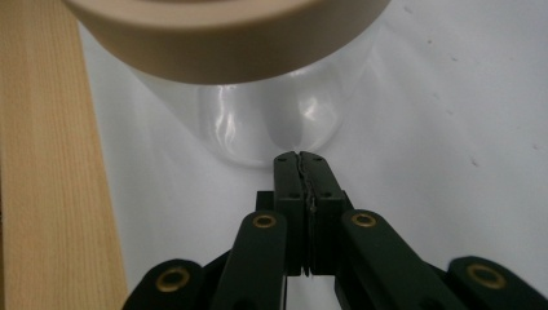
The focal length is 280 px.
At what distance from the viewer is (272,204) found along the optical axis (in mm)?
87

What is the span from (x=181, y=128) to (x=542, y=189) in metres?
0.163

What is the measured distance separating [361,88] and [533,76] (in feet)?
0.264

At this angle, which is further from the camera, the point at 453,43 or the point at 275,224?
the point at 453,43

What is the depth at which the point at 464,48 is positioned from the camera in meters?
0.141

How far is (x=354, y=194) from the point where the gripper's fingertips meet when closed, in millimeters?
32

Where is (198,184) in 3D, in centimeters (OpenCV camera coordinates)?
(-3.5, 1.4, 13.1)

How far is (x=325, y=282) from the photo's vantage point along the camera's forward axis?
11.5 cm

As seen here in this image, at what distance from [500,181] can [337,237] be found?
96mm

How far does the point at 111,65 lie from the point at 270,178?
11.1cm

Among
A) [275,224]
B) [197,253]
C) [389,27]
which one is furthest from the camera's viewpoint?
[389,27]

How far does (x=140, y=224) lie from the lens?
0.420 ft

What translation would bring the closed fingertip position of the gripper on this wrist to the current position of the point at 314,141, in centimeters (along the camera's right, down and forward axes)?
(1.1, -1.3, 2.1)

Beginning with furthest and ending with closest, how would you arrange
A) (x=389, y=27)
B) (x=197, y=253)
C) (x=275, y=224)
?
(x=389, y=27) > (x=197, y=253) > (x=275, y=224)

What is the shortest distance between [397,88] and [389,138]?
0.088 ft

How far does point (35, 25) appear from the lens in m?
0.176

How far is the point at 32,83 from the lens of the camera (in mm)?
165

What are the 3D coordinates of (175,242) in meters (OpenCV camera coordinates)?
(-0.044, 0.039, 0.124)

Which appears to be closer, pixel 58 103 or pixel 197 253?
pixel 197 253

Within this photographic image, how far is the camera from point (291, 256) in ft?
0.249

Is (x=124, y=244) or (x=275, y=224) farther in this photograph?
(x=124, y=244)

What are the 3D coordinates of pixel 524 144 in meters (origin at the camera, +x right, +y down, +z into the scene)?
(0.112, -0.005, 0.124)

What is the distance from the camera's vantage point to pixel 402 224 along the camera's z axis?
11.9cm

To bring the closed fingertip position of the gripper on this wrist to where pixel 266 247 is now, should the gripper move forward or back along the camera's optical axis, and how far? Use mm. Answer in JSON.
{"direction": "back", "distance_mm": 51}

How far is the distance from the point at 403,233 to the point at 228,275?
9.1cm

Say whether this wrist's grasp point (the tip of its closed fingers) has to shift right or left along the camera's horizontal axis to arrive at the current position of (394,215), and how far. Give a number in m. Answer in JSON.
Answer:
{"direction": "right", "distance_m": 0.043}

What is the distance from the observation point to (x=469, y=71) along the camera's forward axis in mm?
137
